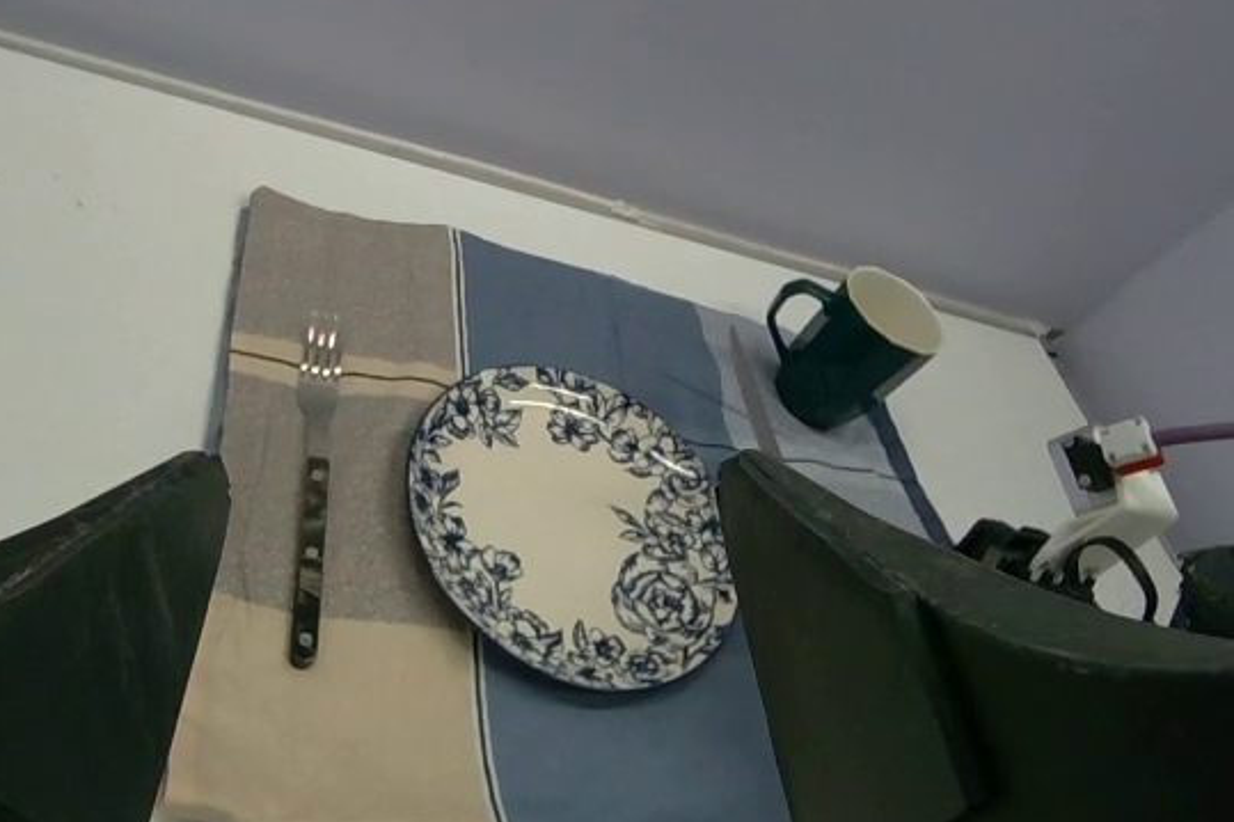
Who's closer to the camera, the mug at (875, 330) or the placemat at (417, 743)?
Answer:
The placemat
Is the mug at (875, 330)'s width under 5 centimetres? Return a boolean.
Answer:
False
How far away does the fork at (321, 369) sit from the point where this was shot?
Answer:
53.3 centimetres
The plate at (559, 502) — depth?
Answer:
54.0 centimetres
